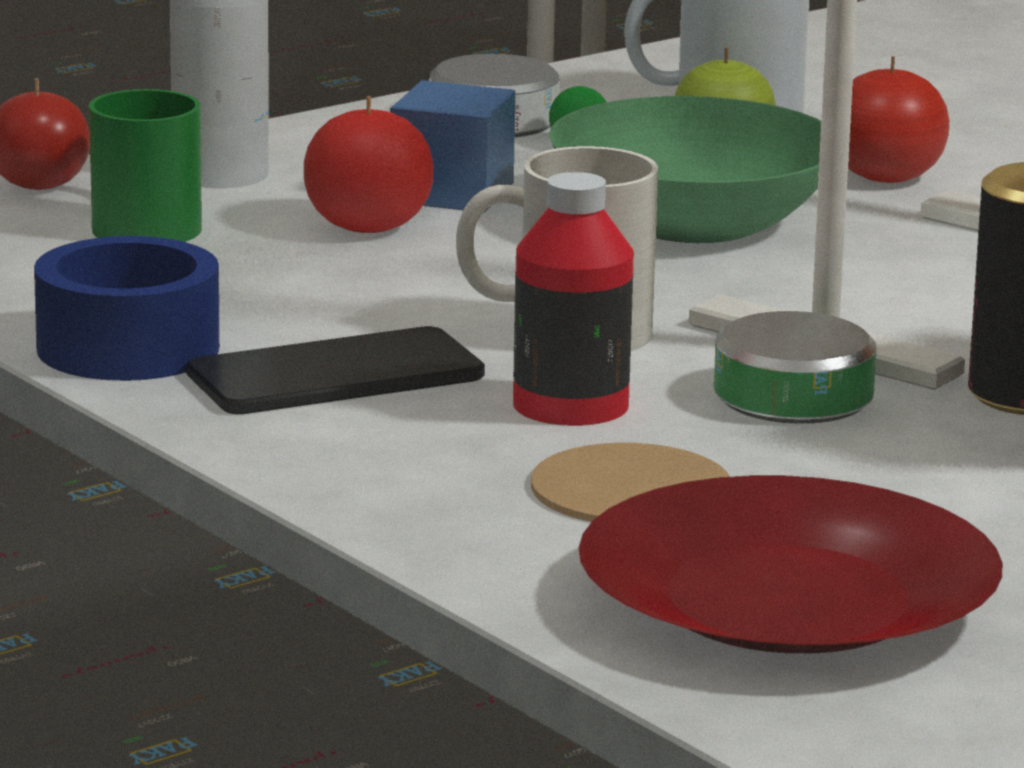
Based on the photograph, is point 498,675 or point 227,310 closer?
point 498,675

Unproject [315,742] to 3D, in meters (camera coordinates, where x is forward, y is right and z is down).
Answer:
(3.054, -0.162, 0.296)

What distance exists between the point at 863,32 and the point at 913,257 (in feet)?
1.639

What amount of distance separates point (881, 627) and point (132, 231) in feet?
2.163

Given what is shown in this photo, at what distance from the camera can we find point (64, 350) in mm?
1977

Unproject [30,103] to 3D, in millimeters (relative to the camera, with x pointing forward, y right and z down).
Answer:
(2253, -293, -171)

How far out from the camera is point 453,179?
7.380ft

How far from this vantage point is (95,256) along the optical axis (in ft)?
6.673

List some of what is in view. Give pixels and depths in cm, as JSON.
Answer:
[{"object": "can", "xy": [794, 367], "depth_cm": 191.9}, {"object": "mug", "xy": [146, 164], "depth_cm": 216.1}]

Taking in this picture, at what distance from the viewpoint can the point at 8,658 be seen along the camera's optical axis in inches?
125.76

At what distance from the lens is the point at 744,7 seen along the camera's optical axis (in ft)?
7.817

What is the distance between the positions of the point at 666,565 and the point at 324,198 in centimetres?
51.7

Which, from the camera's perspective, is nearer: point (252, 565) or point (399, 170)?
point (399, 170)

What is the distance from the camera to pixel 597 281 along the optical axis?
1.898 m

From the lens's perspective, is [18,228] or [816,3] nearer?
[18,228]

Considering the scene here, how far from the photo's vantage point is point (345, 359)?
78.19 inches

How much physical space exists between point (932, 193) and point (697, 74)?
0.169 metres

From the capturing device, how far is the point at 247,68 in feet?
7.437
